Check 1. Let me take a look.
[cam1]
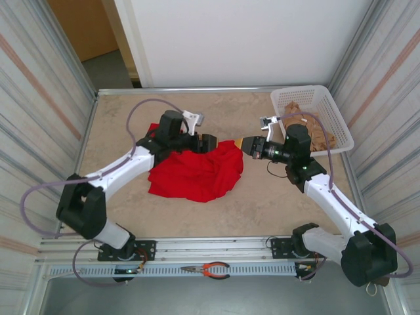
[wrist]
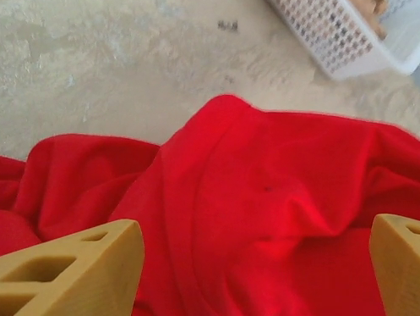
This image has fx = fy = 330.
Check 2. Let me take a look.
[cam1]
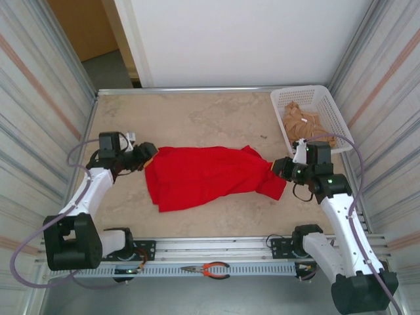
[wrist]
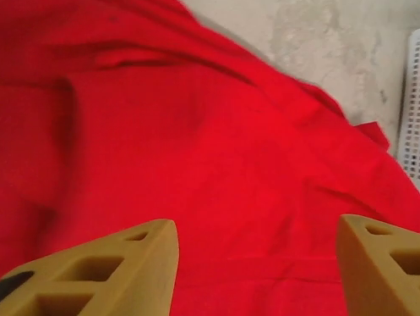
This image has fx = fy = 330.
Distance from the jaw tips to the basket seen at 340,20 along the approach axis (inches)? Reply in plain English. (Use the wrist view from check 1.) 12.3 in.
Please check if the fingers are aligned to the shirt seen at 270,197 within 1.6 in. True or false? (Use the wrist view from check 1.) true
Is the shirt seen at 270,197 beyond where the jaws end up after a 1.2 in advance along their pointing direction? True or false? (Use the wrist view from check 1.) true
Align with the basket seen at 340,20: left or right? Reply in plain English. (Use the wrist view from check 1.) For the basket seen at 340,20, it's right.
